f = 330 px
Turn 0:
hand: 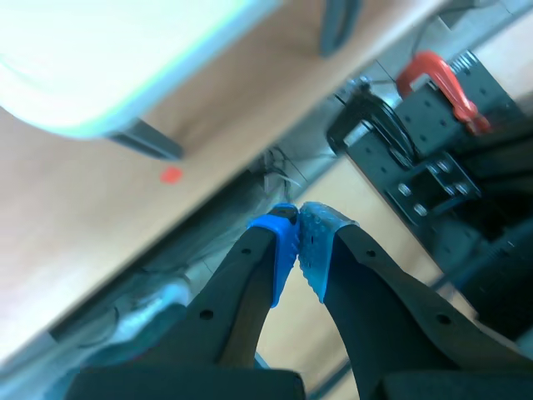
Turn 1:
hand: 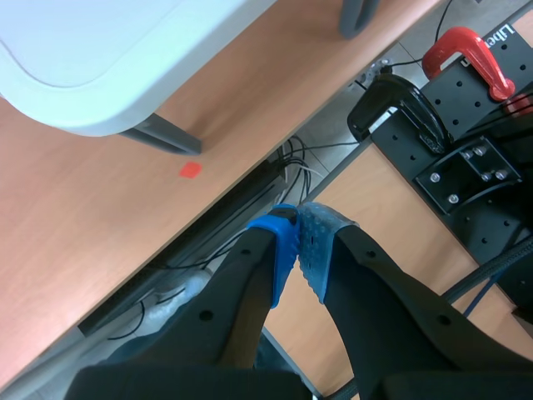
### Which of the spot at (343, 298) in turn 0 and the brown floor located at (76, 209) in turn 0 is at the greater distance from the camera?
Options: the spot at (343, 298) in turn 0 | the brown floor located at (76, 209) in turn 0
the brown floor located at (76, 209) in turn 0

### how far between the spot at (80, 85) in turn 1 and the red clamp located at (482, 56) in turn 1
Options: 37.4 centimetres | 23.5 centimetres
37.4 centimetres

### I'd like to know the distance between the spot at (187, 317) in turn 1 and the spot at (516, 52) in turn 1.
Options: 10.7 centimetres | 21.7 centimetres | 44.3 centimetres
44.3 centimetres

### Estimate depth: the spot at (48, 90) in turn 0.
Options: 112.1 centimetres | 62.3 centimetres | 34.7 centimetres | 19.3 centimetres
19.3 centimetres

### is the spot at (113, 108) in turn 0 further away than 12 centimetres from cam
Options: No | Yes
Yes

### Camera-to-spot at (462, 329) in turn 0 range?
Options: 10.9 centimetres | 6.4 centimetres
6.4 centimetres

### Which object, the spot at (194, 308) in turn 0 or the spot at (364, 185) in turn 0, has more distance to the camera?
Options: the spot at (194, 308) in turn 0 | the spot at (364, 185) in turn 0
the spot at (364, 185) in turn 0

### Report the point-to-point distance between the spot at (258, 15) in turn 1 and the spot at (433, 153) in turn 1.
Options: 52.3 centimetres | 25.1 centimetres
25.1 centimetres

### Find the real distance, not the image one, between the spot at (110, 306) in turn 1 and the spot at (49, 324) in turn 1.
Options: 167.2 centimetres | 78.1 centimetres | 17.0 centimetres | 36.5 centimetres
17.0 centimetres

